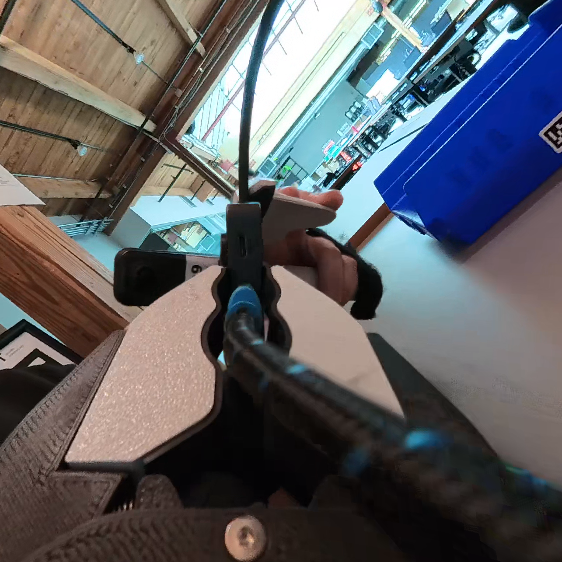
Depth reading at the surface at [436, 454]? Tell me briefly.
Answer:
About 6.7 cm from the camera.
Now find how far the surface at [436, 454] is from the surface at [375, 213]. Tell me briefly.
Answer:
80.1 cm or so.
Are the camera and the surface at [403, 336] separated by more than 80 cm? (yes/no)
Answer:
no
